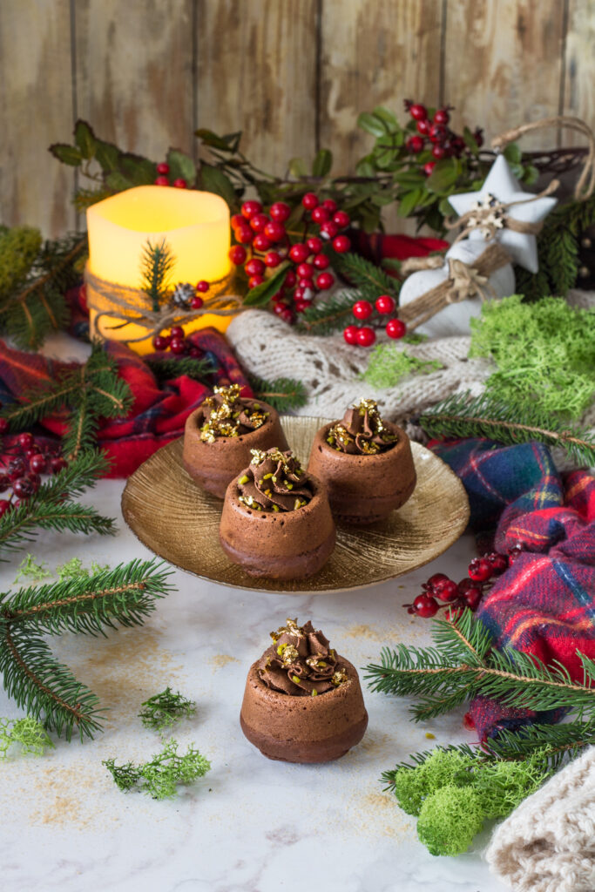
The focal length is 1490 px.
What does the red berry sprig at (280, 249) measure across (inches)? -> around 3.3 inches
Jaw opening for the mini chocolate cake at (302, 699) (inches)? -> around 2.3 inches
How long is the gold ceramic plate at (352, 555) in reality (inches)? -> around 7.6 inches
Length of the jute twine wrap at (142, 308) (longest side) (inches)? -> around 4.1 inches
